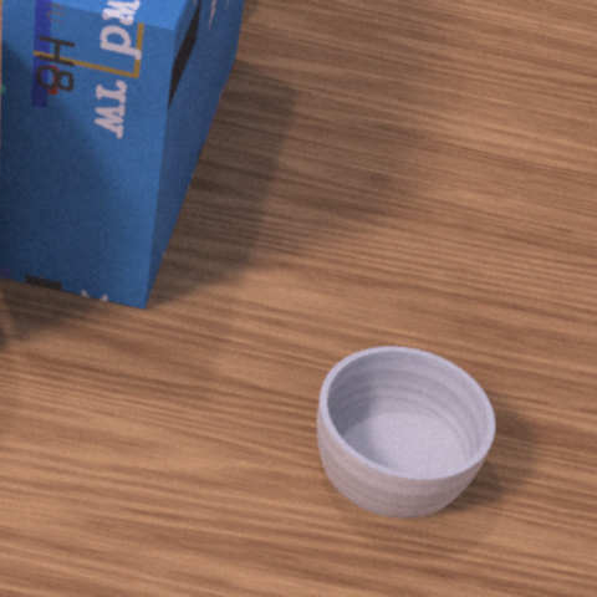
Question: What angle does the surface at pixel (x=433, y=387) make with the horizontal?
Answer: 81°

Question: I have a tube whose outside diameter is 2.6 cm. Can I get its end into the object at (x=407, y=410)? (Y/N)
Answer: Y

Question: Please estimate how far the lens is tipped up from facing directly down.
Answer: 47°

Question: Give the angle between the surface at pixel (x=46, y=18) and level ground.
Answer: 90°

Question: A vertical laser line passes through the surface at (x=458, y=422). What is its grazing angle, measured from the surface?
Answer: 14°

